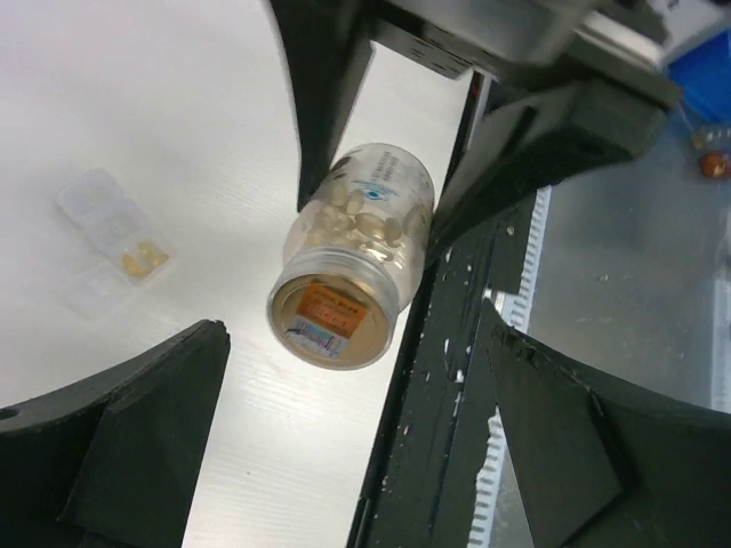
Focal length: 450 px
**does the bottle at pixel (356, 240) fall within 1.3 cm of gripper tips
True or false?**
False

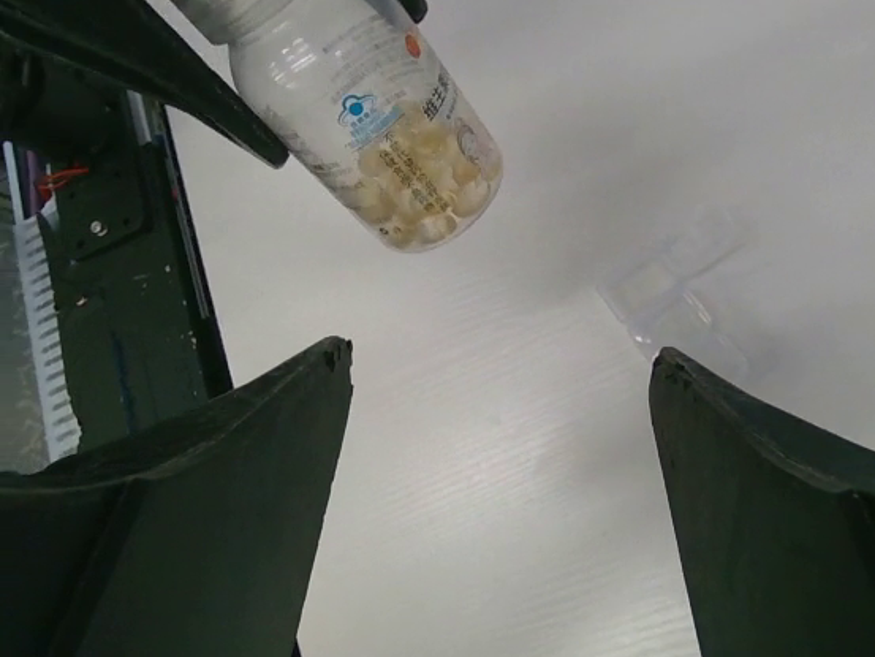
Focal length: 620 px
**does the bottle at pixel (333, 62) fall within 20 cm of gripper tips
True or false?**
True

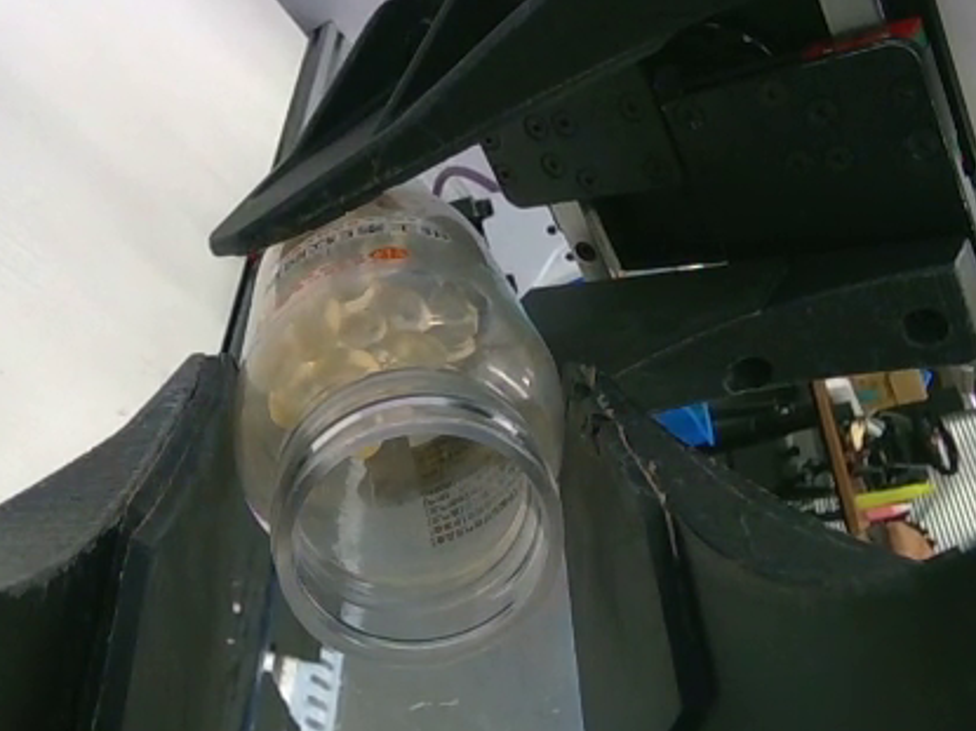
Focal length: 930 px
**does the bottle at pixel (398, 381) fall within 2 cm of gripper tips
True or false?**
False

